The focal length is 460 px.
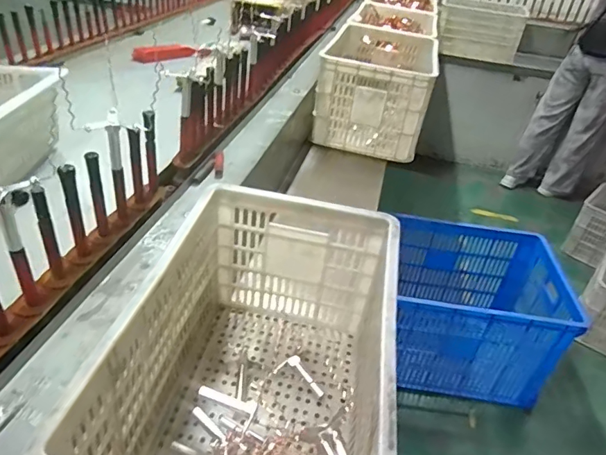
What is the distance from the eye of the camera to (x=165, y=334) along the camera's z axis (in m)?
0.632

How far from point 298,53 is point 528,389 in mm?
1473

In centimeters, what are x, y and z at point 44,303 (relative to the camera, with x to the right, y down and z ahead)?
(-33.2, 9.8, 59.1)

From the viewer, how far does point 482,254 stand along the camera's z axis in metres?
1.891

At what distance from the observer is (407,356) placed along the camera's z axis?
156.0 cm

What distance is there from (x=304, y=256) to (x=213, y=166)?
32.0 cm

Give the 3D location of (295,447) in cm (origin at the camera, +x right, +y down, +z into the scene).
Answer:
(-1.1, 31.0, 64.9)

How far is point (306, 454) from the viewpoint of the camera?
25.44 inches

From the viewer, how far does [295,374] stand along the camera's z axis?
0.757 m

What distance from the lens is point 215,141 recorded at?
1037mm

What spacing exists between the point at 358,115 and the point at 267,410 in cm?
103.8

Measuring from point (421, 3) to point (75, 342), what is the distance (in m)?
2.592

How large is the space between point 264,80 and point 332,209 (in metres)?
0.845

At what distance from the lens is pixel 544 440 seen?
1622 millimetres

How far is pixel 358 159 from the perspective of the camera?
1.539 meters

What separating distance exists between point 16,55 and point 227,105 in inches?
26.88

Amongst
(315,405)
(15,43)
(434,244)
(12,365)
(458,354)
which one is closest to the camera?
(12,365)

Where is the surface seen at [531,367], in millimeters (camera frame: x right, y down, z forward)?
(770, 471, 1548)

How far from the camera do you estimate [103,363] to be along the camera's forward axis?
1.488 feet

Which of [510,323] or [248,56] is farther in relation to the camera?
[510,323]

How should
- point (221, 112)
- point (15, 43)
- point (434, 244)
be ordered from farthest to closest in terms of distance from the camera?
1. point (434, 244)
2. point (15, 43)
3. point (221, 112)

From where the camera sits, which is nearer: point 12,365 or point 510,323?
point 12,365
